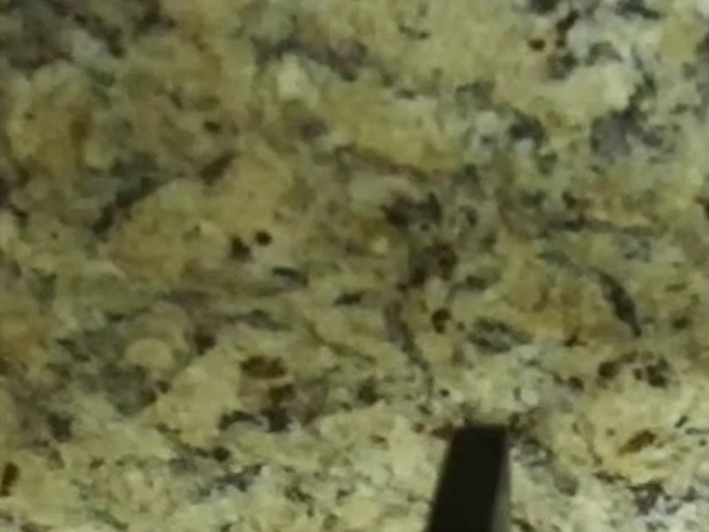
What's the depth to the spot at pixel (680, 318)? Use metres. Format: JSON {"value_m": 0.213}
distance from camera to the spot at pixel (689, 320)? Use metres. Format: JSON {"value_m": 0.213}
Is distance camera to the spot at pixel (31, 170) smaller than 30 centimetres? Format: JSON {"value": true}
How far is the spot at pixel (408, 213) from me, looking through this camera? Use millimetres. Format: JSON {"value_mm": 213}
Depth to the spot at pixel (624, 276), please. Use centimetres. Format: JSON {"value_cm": 21.1}
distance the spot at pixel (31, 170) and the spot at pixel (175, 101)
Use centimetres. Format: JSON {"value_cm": 2.8}
